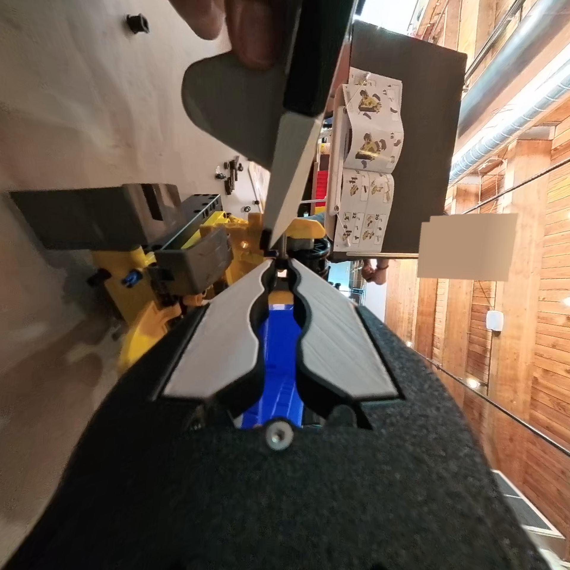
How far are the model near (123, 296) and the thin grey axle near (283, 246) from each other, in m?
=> Approx. 0.09 metres.
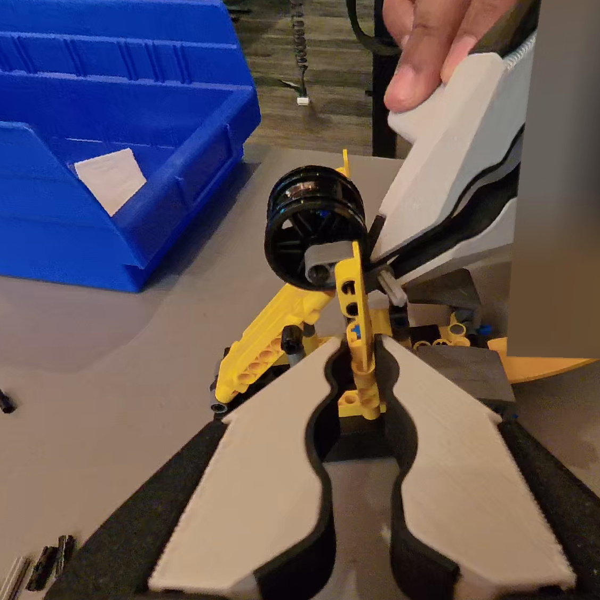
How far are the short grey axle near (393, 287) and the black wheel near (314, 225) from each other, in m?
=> Approx. 0.03 metres.
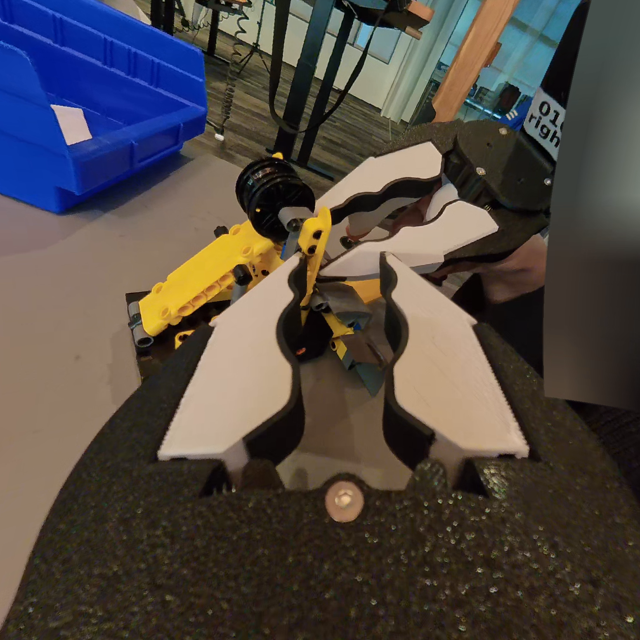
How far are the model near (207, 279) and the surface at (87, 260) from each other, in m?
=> Approx. 0.12 metres.
